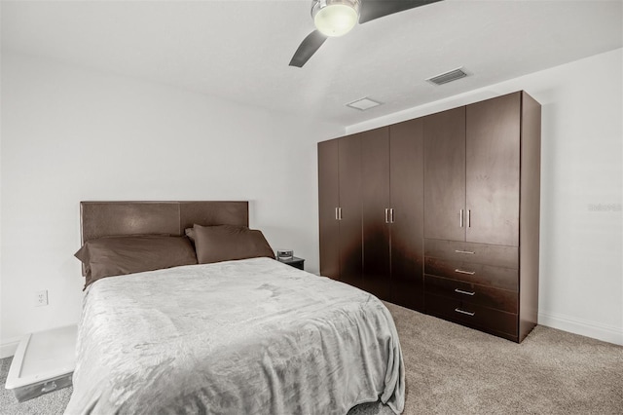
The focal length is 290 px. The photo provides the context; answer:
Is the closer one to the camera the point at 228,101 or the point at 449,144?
the point at 449,144

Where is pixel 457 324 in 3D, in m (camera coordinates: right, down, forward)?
(1.39, 1.12, 2.76)

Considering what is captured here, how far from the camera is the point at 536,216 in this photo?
270cm

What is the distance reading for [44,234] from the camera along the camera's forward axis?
7.92ft

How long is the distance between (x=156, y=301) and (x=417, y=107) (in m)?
3.53

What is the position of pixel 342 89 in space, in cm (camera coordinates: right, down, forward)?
(33, -127, 310)

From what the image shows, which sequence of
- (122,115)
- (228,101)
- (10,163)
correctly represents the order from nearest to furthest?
1. (10,163)
2. (122,115)
3. (228,101)

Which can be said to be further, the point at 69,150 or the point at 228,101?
the point at 228,101

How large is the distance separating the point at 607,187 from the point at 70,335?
4.60 m

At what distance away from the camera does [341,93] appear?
3207 mm

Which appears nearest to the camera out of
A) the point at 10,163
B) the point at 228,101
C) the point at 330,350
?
the point at 330,350

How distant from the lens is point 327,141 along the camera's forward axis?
411cm

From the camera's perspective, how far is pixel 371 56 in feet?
7.93

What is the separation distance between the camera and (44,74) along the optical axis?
7.96 ft

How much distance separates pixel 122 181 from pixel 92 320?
1.71 metres

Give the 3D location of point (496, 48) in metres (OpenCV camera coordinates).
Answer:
(1.47, -1.26, 2.30)

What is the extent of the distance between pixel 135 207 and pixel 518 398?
3.32 metres

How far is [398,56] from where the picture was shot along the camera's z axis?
7.89 feet

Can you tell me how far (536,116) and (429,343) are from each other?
7.37ft

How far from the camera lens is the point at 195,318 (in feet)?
4.67

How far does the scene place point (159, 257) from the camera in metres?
2.48

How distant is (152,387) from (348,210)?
3.10 metres
